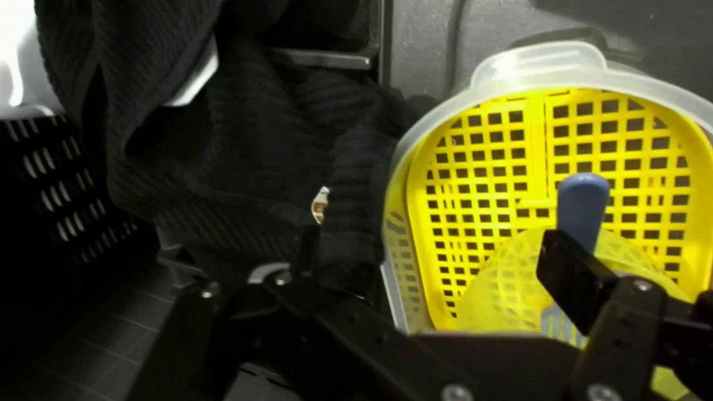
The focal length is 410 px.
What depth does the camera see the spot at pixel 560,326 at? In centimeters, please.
The z-distance from the camera to the spot at pixel 560,326 is 19.6 cm.
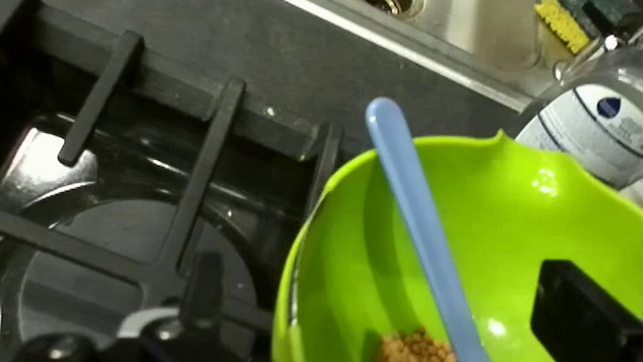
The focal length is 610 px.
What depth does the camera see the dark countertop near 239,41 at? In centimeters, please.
The z-distance from the camera to the dark countertop near 239,41 is 47.2 cm.
